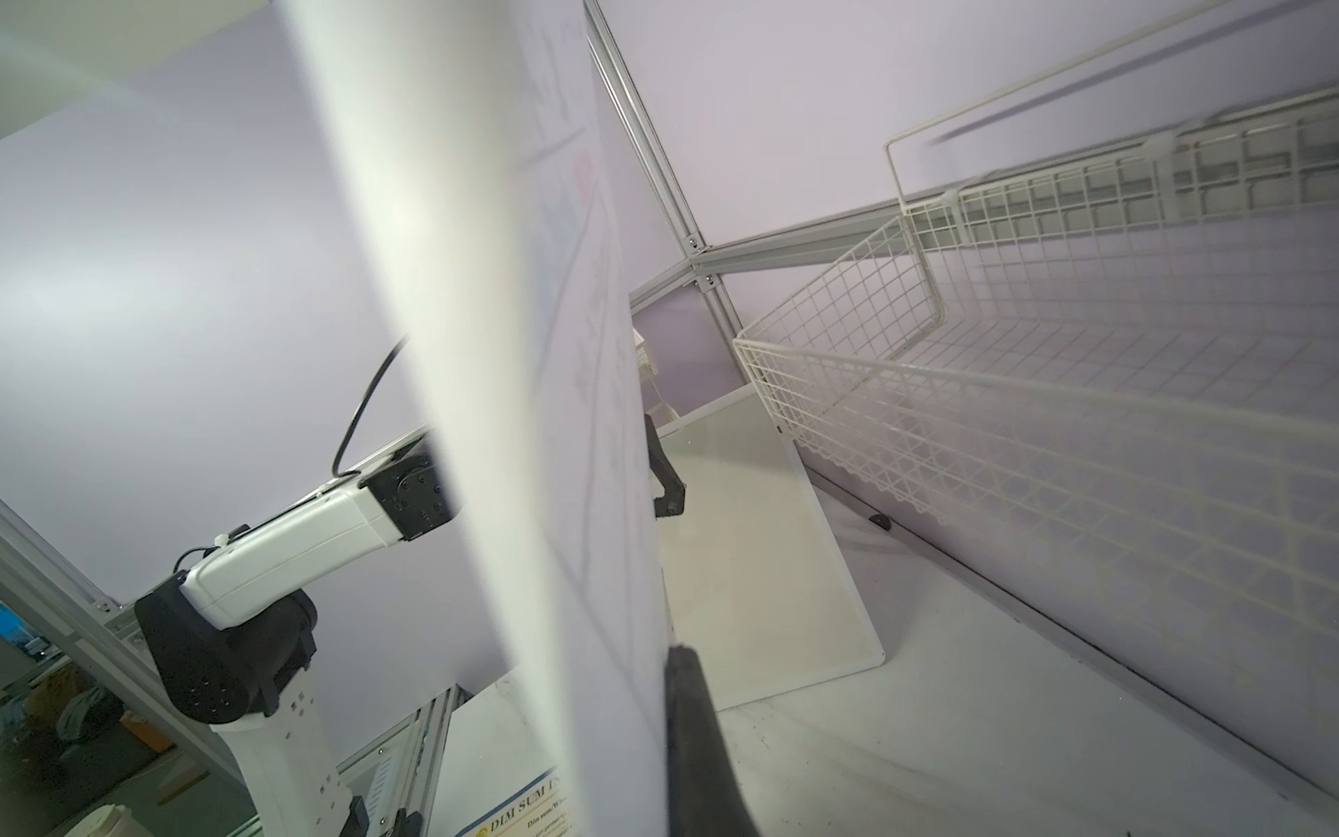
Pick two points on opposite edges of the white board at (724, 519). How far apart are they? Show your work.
Actual span ≈ 30.6 cm
Edges: (681, 418), (798, 687)
Span in pixels = √((798 − 681)² + (687 − 418)²) = 293 px
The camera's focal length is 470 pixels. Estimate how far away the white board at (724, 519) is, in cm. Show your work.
Depth = focal length × actual span ÷ span in pixels = 470 × 30.6 ÷ 293 = 49.1 cm
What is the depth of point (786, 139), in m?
0.445
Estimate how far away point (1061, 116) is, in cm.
23.5
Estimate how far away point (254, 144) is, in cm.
61.8
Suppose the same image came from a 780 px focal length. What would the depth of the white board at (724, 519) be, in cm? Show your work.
Depth = focal length × actual span ÷ span in pixels = 780 × 30.6 ÷ 293 = 81.5 cm
